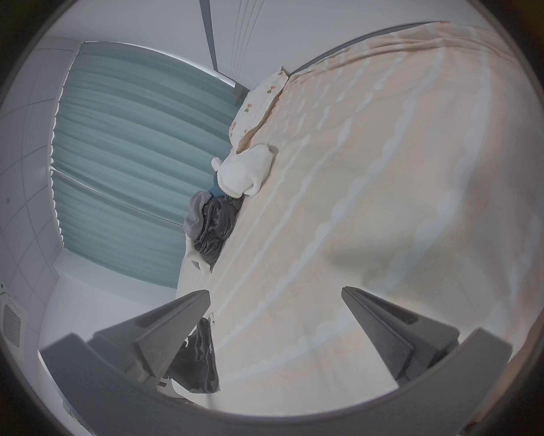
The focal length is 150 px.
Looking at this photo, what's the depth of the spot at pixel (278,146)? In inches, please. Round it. about 13 inches
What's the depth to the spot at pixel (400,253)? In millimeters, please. about 84 millimeters
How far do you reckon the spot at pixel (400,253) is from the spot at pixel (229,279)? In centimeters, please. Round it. about 32 centimeters
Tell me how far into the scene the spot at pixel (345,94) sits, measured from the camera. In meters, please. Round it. about 0.19 meters
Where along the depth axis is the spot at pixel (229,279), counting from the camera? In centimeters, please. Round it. about 32 centimeters
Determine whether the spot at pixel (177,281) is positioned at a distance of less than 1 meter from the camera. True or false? false
